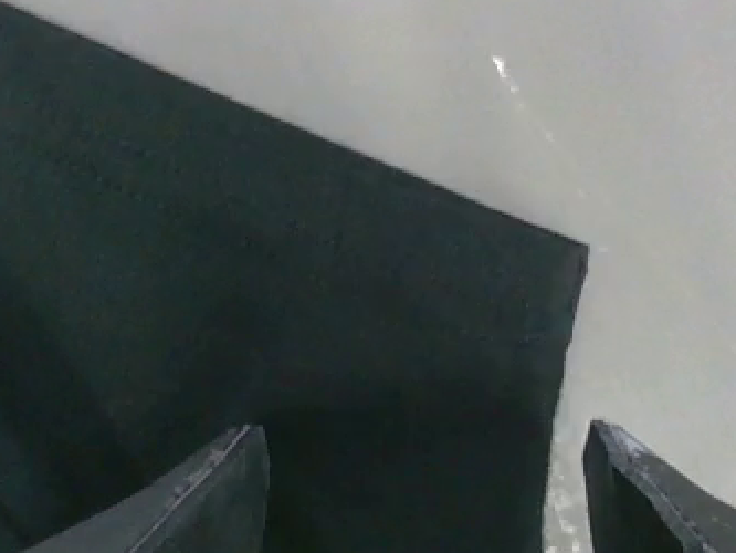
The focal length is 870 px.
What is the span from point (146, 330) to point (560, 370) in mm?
75

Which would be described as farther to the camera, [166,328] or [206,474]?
[166,328]

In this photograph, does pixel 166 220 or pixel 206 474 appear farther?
pixel 166 220

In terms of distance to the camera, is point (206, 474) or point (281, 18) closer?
point (206, 474)

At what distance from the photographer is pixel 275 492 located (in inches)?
5.82

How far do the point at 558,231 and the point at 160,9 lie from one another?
83 millimetres

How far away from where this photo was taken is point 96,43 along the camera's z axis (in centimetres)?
15.4

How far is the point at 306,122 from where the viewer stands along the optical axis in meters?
0.160

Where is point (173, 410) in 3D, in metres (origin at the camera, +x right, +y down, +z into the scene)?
(-0.033, 0.023, 0.147)

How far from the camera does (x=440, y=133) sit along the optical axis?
16.4 cm

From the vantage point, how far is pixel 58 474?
5.57 inches

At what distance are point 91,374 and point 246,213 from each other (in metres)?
0.038

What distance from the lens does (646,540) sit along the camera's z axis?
0.103 metres

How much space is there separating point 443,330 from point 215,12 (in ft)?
0.231

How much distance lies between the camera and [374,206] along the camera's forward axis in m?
0.157

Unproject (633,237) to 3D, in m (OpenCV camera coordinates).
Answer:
(0.052, -0.008, 0.167)

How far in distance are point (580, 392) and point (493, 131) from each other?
0.052 meters

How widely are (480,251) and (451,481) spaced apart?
0.042 meters

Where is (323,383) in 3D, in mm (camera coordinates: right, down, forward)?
(-8, 19, 150)

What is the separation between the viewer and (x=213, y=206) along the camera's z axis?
5.99 inches

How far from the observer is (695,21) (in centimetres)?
17.7
